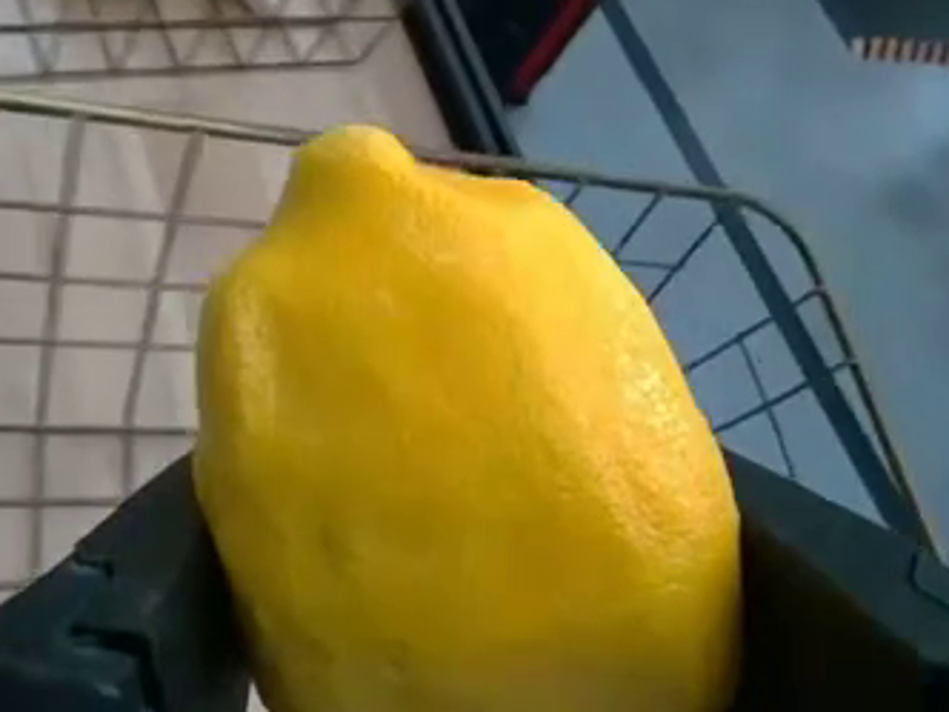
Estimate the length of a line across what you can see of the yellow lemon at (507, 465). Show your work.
Real span ~ 4.4 cm
Edge pixels: (220, 559), (696, 405)
Span in pixels = sqrt((696 - 220)**2 + (559 - 405)**2) = 500 px
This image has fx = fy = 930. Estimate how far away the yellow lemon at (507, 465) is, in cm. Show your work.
Depth = focal length * real span / span in pixels = 930 * 4.4 / 500 = 8.2 cm
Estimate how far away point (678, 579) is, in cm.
7.5
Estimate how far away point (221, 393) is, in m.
0.083
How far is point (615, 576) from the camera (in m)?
0.074
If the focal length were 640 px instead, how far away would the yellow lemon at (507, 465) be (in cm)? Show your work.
Depth = focal length * real span / span in pixels = 640 * 4.4 / 500 = 5.6 cm
